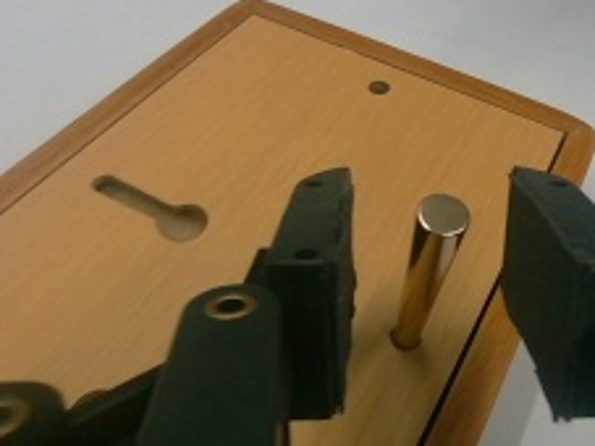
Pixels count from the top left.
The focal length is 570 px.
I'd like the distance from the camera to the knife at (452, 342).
no knife visible

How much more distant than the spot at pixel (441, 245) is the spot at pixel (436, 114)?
0.077 meters

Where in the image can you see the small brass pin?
(428, 271)

